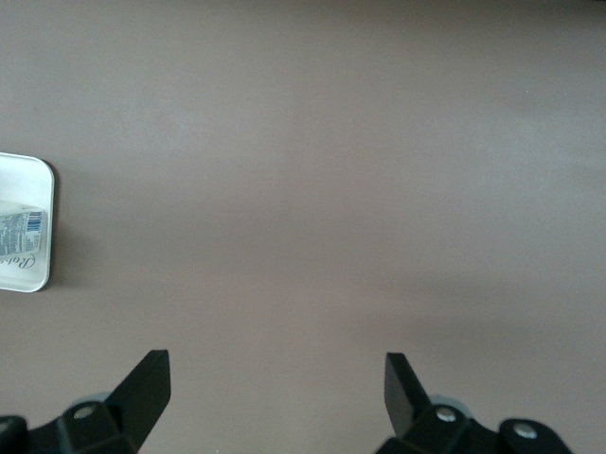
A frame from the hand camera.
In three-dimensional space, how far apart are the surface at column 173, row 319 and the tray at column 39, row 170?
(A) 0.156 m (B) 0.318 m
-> (B)
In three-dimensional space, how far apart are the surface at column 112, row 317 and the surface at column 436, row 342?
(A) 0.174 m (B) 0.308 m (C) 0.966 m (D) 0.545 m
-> (D)
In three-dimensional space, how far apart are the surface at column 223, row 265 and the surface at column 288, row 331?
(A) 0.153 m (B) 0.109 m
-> (A)
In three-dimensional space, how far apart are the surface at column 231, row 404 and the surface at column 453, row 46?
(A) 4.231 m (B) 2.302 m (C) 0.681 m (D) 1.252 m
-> (C)
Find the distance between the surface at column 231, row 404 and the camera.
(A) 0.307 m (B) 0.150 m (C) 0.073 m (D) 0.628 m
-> (D)
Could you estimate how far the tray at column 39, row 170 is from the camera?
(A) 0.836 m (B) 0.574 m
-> (B)
